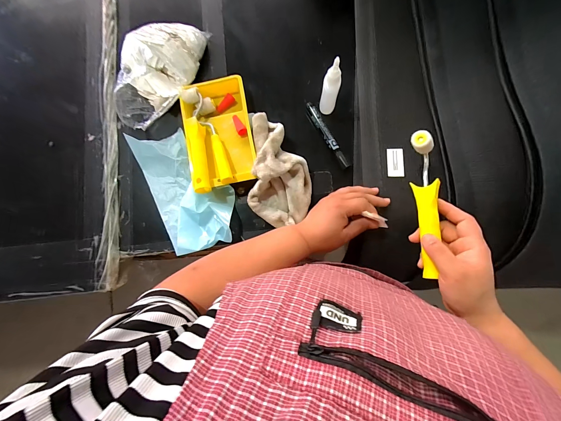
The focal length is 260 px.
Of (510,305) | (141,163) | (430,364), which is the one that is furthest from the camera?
(510,305)

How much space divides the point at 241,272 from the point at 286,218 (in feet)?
0.427

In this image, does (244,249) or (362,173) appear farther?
(362,173)

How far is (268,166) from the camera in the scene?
42.3 centimetres

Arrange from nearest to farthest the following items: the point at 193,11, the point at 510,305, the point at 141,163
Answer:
the point at 141,163
the point at 193,11
the point at 510,305

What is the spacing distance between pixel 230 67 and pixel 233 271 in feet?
1.338

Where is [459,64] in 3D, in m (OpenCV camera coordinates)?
(0.308, -0.251, 0.454)

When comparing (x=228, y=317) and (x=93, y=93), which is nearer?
(x=228, y=317)

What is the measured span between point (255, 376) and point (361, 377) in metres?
0.067

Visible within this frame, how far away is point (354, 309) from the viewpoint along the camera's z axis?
228 millimetres

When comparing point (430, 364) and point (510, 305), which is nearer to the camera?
point (430, 364)

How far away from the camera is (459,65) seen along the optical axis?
0.454 metres

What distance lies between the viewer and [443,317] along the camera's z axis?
10.32 inches

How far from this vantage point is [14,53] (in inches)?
21.53

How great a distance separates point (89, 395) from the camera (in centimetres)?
16.1

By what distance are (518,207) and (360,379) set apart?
0.411 m

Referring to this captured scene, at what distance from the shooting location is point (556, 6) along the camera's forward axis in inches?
17.49

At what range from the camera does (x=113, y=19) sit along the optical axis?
0.562 metres

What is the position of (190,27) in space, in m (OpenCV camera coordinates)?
(-0.175, -0.356, 0.513)

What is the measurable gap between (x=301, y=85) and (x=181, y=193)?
0.307 metres

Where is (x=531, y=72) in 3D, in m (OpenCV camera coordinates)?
(0.411, -0.225, 0.431)

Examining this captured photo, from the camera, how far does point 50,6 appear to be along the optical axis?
569 millimetres

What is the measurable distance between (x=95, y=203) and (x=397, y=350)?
53.9 centimetres
